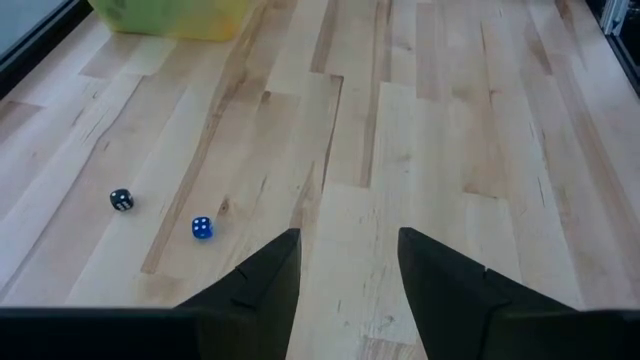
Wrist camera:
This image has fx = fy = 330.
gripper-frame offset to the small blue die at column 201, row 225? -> 0.109 m to the left, 0.067 m down and 0.139 m forward
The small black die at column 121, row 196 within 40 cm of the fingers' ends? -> Yep
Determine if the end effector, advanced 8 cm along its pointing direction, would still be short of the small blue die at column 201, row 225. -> Yep
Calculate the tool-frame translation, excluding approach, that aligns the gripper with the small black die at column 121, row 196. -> 0.182 m to the left and 0.049 m down
